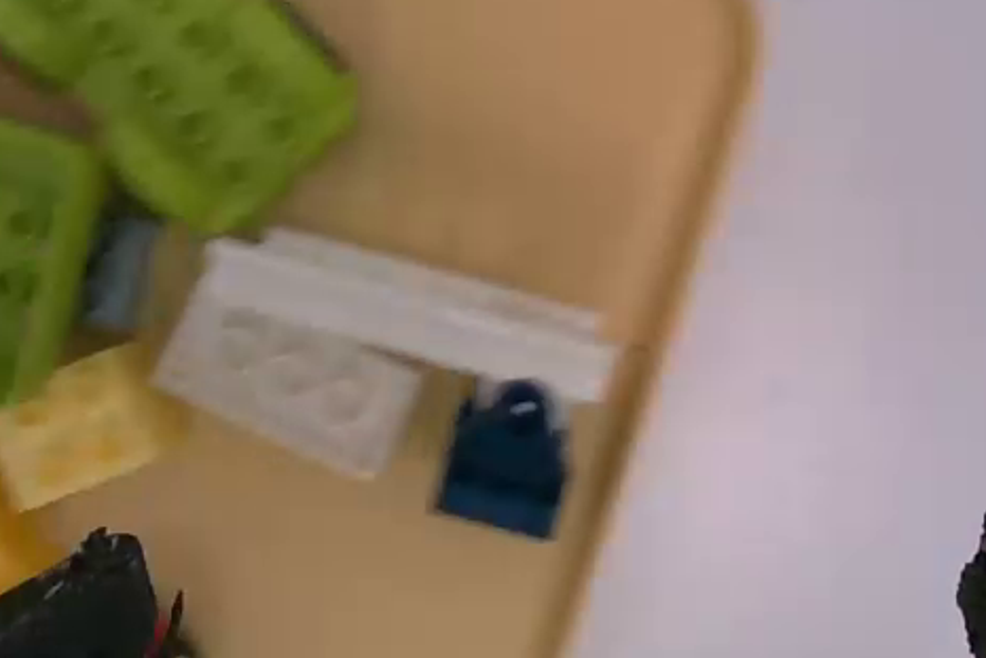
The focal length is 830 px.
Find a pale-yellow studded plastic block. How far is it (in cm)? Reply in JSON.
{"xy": [96, 426], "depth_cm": 21.2}
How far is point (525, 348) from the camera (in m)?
0.19
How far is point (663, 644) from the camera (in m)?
0.24
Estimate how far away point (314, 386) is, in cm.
22.3
